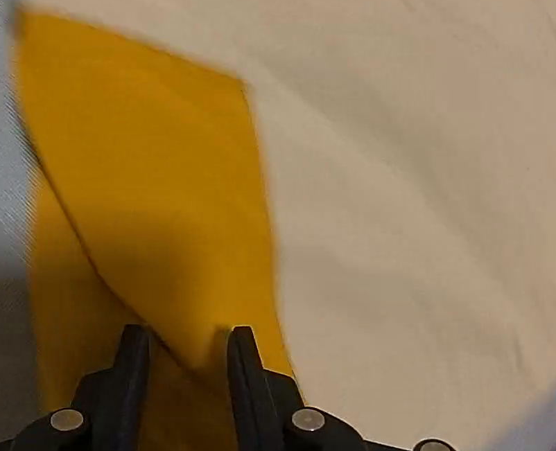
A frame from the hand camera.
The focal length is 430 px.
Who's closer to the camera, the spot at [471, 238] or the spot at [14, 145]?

The spot at [14, 145]

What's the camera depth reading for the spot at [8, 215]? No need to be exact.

12 centimeters

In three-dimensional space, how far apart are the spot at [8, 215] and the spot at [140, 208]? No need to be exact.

5 centimeters

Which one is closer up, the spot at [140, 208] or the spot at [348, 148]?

The spot at [140, 208]

